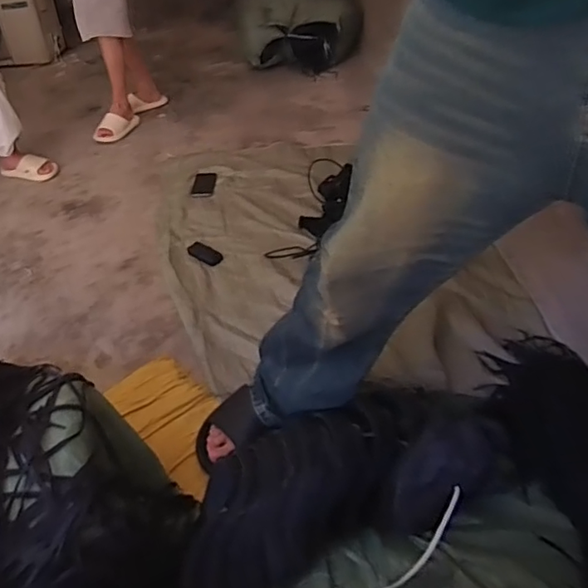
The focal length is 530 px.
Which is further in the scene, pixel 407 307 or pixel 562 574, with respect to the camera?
pixel 562 574

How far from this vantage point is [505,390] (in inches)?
50.77

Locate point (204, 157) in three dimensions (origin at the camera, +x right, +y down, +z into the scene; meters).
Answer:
(-0.358, -0.547, 2.045)

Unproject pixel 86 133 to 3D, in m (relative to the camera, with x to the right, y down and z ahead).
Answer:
(-0.996, -0.770, 2.351)

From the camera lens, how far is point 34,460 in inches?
28.50

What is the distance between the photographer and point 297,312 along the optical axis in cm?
97.2

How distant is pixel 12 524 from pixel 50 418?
0.14 metres

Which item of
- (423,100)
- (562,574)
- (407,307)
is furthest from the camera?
(562,574)

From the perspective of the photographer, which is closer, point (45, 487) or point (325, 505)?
point (45, 487)

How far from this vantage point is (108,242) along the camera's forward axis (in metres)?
1.64

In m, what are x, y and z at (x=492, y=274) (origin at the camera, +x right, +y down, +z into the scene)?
(0.506, -0.070, 1.558)

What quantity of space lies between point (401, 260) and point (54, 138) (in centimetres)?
213.6

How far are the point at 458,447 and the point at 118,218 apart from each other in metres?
1.22

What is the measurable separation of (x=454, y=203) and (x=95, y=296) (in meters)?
1.10

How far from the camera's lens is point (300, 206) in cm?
175.5

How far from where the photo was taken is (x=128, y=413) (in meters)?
1.20

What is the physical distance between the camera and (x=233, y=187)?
1878 millimetres

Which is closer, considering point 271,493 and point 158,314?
point 271,493

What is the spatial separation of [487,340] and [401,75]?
2.962 ft

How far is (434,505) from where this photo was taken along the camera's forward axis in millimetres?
1033

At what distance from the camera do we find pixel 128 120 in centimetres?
229.1

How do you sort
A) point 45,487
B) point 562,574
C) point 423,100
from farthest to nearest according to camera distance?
point 562,574 → point 45,487 → point 423,100

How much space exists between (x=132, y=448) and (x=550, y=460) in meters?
0.77
